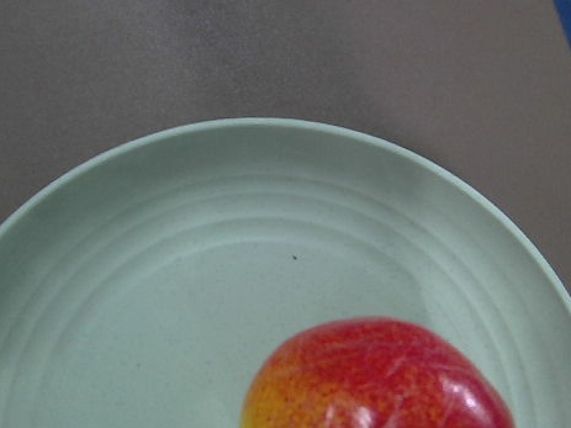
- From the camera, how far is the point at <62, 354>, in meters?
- Close to 0.197 meters.
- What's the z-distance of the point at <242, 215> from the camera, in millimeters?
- It's roughly 204 millimeters from the lens.
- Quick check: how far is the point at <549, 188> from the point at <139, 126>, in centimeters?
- That's roughly 15.6 centimeters.
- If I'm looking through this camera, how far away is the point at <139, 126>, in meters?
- It's 0.210 meters away.
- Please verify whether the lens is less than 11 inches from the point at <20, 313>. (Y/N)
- Y
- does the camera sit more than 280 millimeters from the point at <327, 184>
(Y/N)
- N
